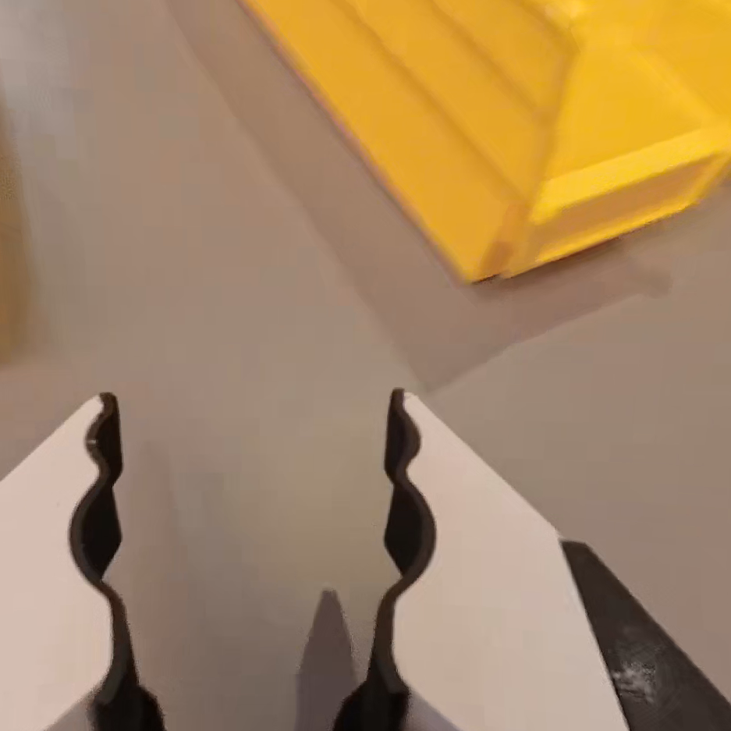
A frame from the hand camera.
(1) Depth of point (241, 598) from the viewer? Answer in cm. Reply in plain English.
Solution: From where the picture was taken, point (241, 598) is about 18.1 centimeters away.
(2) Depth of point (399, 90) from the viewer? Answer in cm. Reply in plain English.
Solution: From where the picture was taken, point (399, 90) is about 26.4 centimeters away.
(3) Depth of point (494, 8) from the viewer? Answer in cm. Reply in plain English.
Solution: From where the picture was taken, point (494, 8) is about 20.5 centimeters away.
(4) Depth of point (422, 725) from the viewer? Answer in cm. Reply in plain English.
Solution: From where the picture was taken, point (422, 725) is about 6.5 centimeters away.
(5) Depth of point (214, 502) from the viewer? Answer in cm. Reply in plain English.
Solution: From where the picture was taken, point (214, 502) is about 19.8 centimeters away.
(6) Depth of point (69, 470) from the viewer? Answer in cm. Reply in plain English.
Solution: From where the picture was taken, point (69, 470) is about 9.8 centimeters away.
